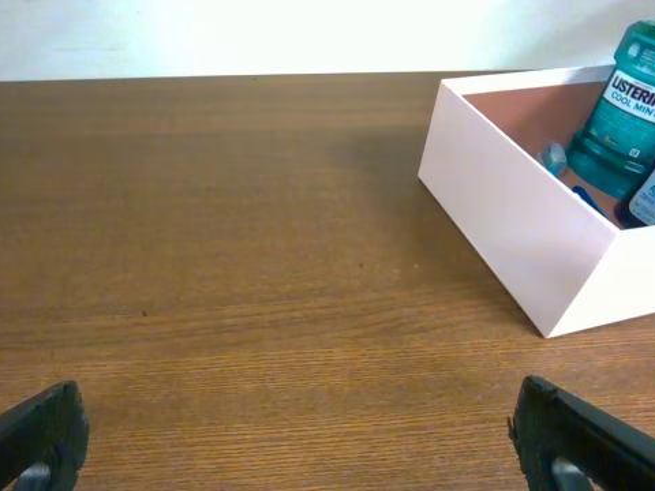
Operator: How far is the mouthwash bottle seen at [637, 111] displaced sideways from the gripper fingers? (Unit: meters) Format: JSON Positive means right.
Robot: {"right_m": 0.272}
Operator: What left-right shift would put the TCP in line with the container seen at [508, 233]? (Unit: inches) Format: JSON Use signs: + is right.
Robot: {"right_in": 5.6}
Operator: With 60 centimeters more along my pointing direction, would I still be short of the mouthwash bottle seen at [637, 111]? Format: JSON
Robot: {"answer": false}
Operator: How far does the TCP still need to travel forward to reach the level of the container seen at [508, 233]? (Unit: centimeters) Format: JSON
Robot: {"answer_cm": 20.6}
